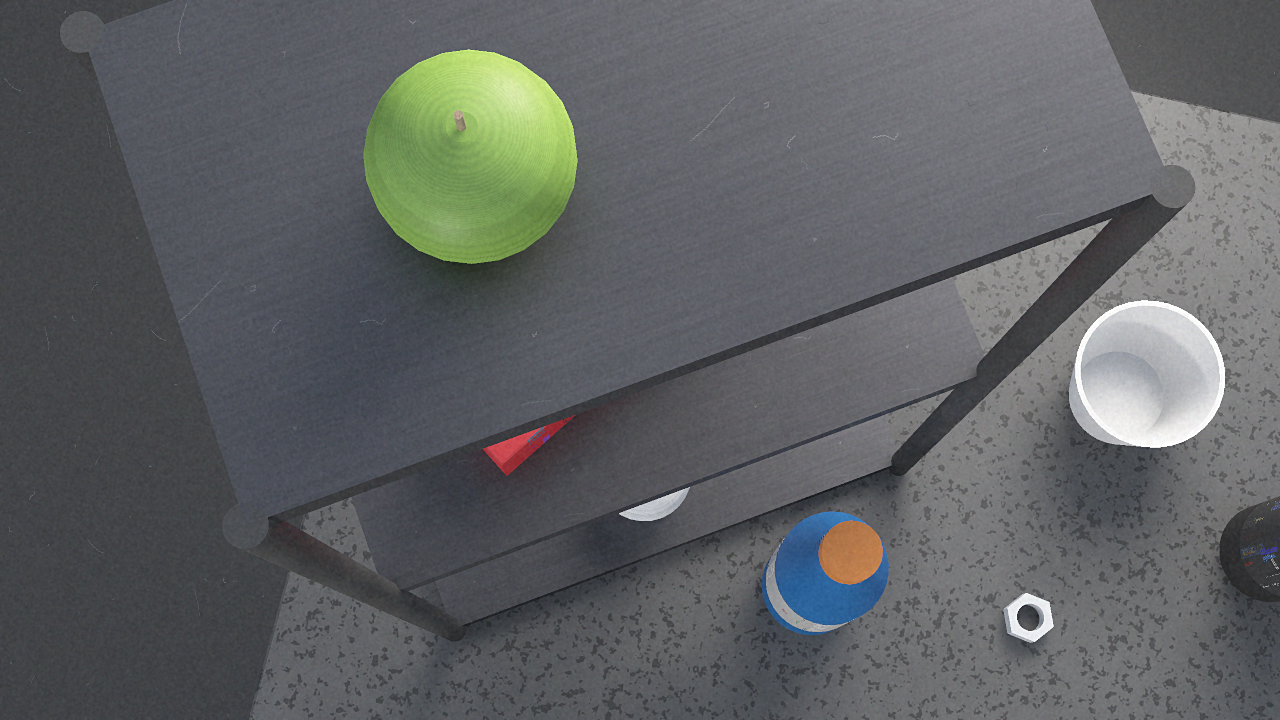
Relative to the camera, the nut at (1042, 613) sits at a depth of 1125mm.
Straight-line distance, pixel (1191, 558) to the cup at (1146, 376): 115mm.
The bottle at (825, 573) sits 933mm from the camera.
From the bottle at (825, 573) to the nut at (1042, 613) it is 249mm.
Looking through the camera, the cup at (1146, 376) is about 1160mm away.
